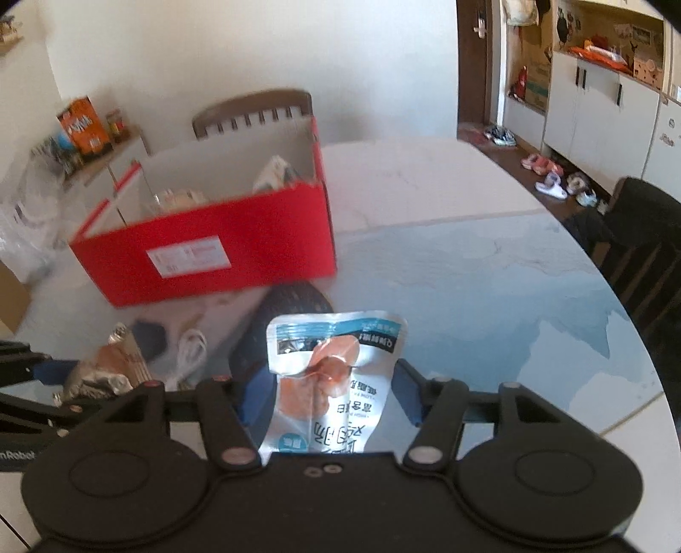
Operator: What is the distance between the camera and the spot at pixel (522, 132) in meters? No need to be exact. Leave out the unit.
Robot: 2.14
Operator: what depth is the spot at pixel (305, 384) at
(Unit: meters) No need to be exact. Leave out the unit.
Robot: 0.14
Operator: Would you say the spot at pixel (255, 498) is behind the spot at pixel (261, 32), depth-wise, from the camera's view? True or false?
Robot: False
